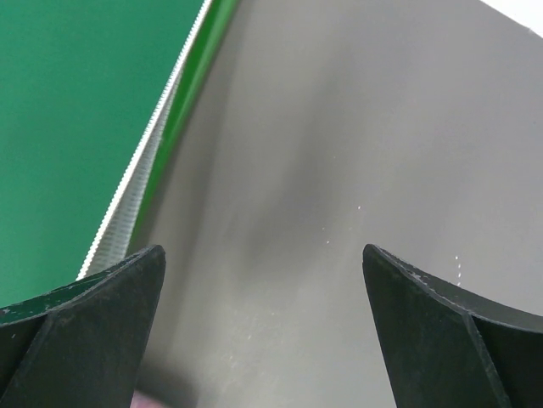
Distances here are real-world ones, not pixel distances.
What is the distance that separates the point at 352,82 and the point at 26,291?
0.218 m

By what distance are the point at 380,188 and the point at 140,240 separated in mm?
146

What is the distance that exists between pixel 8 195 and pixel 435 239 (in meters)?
0.251

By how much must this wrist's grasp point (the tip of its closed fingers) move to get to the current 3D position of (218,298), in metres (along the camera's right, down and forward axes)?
(-0.028, 0.035, 0.050)

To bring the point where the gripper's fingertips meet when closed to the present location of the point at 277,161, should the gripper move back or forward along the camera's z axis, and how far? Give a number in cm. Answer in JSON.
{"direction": "forward", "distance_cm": 4.6}

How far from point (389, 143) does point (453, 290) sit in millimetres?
127

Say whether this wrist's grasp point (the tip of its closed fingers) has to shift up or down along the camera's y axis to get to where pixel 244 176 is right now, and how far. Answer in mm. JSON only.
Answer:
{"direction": "up", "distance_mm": 38}

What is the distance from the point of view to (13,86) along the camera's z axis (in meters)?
0.170

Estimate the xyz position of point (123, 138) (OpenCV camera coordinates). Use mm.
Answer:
(-80, -37, 180)

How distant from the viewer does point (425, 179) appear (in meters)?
0.209

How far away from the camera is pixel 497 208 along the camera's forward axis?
218 mm

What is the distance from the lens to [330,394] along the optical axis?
0.706 feet

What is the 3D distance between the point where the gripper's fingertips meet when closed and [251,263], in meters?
0.053

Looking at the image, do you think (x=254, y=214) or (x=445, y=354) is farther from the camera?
(x=254, y=214)

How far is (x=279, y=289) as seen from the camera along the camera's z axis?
20.3cm

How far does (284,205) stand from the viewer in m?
0.198

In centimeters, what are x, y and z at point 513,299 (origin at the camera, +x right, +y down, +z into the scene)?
(16.7, 6.4, 22.7)

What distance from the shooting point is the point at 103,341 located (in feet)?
0.309

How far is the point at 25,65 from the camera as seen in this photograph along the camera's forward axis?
0.170m

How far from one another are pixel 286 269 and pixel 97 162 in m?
0.123

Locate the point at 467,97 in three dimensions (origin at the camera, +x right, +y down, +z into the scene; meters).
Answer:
(0.124, -0.069, 0.207)

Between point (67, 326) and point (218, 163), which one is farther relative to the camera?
point (218, 163)

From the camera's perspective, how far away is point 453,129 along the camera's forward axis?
0.683ft

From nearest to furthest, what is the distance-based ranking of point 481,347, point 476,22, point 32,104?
point 481,347, point 32,104, point 476,22

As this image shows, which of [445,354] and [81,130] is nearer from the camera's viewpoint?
[445,354]

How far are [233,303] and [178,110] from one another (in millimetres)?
116

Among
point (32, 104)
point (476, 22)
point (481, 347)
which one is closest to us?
point (481, 347)
